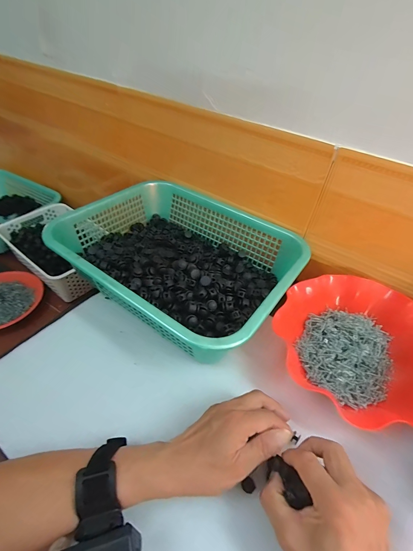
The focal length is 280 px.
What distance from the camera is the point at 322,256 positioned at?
51.5 cm

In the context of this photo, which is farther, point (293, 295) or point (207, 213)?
point (207, 213)

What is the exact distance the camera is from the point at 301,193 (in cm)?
46.6

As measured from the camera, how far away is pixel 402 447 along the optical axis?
1.144 feet

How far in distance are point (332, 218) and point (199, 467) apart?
0.408m

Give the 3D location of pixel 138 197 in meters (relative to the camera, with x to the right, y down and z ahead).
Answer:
(-0.150, -0.172, 0.611)

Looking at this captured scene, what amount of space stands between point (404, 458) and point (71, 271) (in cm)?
71.8

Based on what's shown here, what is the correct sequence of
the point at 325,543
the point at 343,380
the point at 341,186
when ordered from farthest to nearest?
the point at 341,186 → the point at 343,380 → the point at 325,543

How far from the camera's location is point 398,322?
0.429 m

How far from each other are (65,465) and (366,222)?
50.6 cm

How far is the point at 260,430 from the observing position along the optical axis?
0.294 meters

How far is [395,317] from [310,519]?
0.317m

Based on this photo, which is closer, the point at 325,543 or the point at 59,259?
the point at 325,543

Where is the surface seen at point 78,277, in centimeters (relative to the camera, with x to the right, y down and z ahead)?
(-33.9, 0.6, 73.3)

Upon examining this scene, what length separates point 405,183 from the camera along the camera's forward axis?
0.382 metres

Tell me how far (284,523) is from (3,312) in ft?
2.480

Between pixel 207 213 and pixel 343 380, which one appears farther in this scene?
pixel 207 213

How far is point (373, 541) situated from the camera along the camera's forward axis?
0.224m

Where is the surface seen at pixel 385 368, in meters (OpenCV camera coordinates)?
(0.258, 0.134, 0.400)

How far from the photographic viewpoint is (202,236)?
618mm

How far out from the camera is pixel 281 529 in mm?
245

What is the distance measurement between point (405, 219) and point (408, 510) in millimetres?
361

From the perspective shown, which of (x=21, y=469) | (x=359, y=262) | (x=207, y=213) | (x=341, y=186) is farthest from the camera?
(x=207, y=213)
